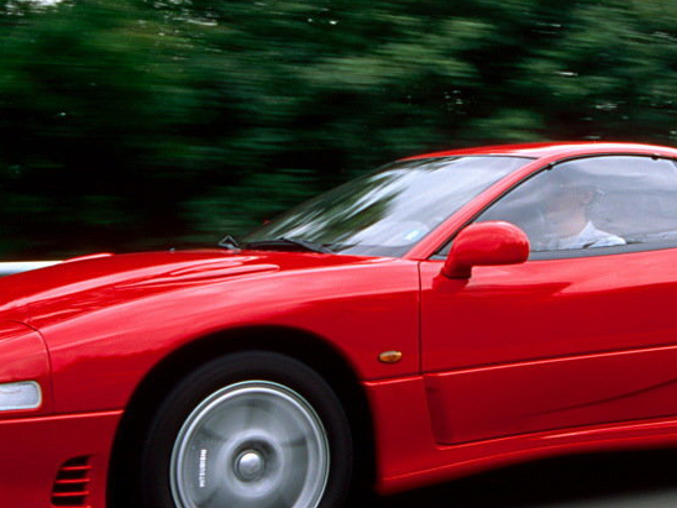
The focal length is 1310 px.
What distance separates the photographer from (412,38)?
10173mm

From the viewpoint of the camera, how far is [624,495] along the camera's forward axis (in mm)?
4874

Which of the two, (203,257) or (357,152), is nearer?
(203,257)

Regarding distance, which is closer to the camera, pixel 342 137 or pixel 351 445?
pixel 351 445

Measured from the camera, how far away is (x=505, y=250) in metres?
4.15

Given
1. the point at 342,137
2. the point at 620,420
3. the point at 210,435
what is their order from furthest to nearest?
1. the point at 342,137
2. the point at 620,420
3. the point at 210,435

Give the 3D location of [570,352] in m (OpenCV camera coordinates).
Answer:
(0.80, 0.34, 4.46)

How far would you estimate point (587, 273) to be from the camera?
457cm

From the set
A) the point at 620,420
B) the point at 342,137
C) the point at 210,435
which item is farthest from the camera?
the point at 342,137

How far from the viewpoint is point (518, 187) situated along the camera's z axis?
184 inches

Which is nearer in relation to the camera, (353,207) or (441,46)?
(353,207)

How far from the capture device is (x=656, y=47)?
1134 cm

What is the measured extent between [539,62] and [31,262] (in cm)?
475

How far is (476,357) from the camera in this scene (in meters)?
4.27

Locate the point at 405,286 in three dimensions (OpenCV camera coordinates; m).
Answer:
(0.22, 0.10, 4.20)

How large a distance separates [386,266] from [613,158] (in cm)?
123

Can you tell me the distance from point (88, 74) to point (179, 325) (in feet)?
18.2

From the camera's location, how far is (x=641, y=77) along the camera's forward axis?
36.8 ft

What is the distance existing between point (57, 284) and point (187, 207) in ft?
17.7

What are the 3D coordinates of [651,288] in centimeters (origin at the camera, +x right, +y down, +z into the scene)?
(113, 12, 467)

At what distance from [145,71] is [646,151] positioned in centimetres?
483

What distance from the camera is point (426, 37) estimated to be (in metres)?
10.2

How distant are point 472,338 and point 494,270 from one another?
0.86 ft
